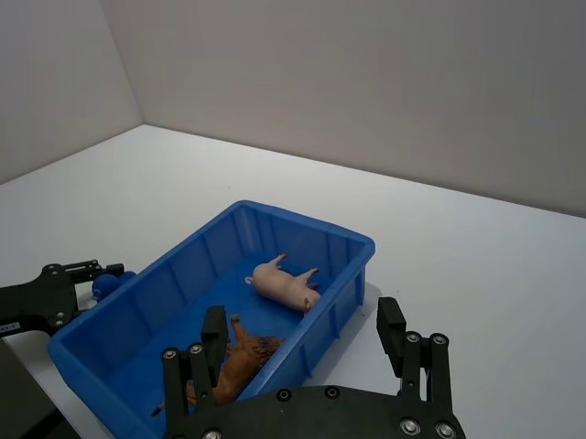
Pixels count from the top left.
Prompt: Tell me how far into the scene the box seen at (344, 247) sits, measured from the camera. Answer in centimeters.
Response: 35.5 cm

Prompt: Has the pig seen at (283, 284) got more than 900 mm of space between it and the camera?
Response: No

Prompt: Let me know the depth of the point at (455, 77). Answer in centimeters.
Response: 43.9 cm

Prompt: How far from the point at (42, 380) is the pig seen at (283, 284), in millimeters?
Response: 250 mm

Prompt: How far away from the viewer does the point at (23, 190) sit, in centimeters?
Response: 70.1 cm

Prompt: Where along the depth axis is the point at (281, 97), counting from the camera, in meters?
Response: 0.622 m

